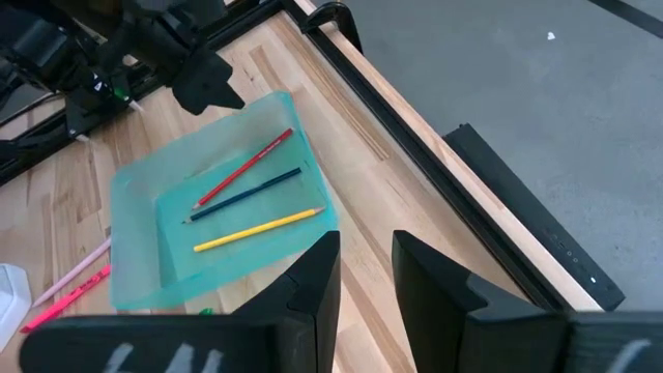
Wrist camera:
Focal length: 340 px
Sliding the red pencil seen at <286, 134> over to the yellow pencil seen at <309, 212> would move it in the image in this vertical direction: down.
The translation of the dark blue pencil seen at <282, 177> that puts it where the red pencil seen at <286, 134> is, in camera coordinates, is 0.1cm right, 6.2cm up and 3.1cm forward.
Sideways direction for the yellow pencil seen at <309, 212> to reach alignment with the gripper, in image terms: right.
